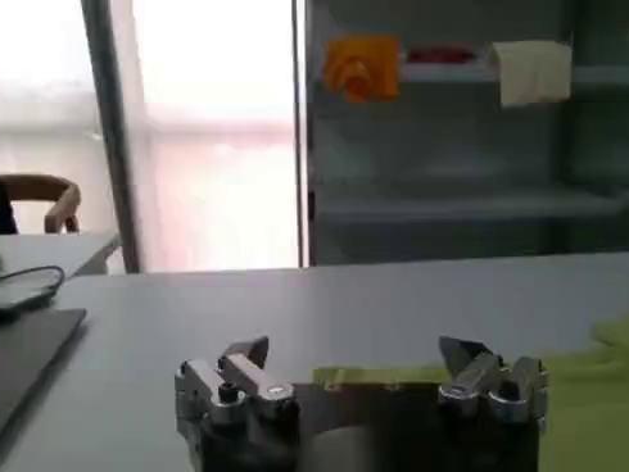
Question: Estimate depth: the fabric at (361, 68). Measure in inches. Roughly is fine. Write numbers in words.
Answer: Forty inches.

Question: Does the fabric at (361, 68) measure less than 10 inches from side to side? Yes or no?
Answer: Yes.

